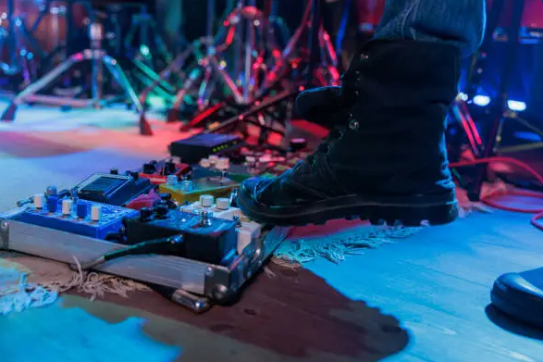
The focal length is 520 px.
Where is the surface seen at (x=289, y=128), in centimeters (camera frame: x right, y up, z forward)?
(8, 23, 226)

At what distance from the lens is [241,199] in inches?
37.3

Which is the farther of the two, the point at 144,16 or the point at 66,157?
the point at 144,16

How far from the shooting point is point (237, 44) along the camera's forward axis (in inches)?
137

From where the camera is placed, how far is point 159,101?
4.31 meters

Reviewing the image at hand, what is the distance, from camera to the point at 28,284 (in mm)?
820

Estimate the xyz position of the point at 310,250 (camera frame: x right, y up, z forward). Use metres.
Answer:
(0.08, -0.14, 1.06)

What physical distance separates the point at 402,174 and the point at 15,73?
4.33 meters

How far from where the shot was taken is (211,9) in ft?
11.0

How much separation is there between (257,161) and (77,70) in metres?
3.09

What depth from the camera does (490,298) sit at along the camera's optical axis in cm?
85

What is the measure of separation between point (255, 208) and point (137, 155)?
1.17 metres

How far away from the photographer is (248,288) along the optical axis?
868 mm

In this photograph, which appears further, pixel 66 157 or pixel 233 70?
pixel 233 70

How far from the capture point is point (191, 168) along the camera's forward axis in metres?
1.34

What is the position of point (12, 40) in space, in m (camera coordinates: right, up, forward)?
(-2.14, 1.16, 4.28)

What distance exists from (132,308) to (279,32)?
3016mm

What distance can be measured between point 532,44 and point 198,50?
7.27 ft

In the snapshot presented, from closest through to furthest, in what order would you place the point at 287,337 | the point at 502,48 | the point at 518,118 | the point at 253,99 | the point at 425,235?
the point at 287,337 → the point at 425,235 → the point at 518,118 → the point at 502,48 → the point at 253,99

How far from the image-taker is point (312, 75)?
7.76 feet

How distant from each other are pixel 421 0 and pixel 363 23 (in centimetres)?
158

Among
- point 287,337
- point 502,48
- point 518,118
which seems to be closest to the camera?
point 287,337

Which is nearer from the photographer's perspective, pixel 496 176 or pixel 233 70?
pixel 496 176
